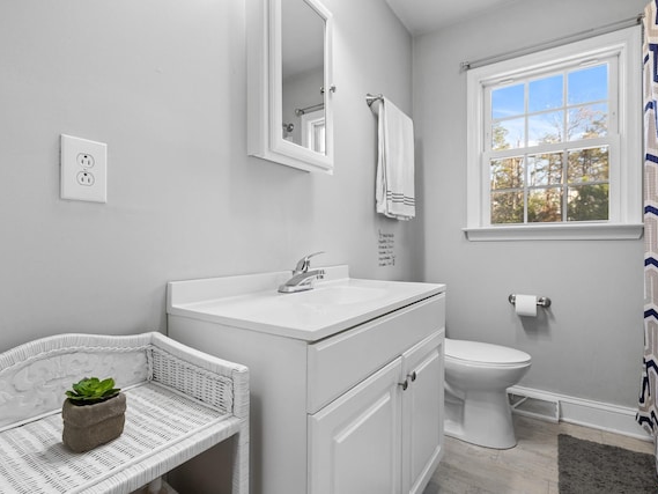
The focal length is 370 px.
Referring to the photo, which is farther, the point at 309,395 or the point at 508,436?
the point at 508,436

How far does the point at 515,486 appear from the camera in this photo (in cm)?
154

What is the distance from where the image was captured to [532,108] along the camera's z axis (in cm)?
231

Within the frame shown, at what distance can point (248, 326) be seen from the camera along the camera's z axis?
0.81 meters

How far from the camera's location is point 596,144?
2.10m

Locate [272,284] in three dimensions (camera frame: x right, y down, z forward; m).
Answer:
(-0.21, 0.13, 1.33)

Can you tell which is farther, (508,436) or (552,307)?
(552,307)

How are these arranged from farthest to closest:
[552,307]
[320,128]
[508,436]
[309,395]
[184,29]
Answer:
[552,307] → [508,436] → [320,128] → [184,29] → [309,395]

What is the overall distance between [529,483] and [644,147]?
1708 millimetres

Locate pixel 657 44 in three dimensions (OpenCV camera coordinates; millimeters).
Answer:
(1468, -906, 1677)

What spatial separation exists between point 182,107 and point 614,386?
2.49 metres

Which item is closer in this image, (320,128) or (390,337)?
(390,337)

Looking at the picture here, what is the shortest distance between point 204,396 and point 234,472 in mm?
160

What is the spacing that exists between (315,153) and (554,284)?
5.42ft

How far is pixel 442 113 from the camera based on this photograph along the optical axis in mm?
2498

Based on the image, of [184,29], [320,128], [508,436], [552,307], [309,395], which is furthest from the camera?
[552,307]

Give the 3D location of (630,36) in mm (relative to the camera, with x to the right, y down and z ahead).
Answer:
(1581, -1104, 1962)

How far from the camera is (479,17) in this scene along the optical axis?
236cm

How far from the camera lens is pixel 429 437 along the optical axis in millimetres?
1395

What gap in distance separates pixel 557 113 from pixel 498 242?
0.83 m

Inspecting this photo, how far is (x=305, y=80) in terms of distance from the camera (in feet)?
4.65

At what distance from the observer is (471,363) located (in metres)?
1.80

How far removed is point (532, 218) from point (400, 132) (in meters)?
0.97
